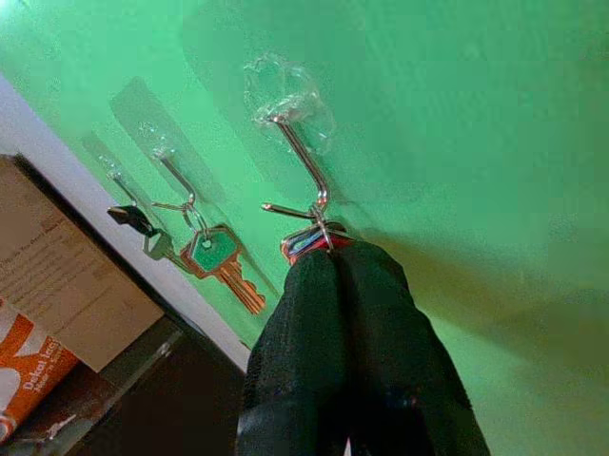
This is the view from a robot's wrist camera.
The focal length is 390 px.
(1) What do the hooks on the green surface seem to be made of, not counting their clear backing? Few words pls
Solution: shiny metal
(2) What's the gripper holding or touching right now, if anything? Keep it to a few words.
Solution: a reddish item on a ring
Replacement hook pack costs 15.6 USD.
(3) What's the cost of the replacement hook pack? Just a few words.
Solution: 15.6 USD
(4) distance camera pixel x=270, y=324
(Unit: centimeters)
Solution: 7.4 cm
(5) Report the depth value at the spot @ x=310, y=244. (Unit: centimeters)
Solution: 10.8 cm
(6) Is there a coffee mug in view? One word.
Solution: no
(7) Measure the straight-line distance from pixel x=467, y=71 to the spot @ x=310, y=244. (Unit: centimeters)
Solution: 6.3 cm
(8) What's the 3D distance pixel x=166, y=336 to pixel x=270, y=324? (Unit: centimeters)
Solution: 73.8 cm
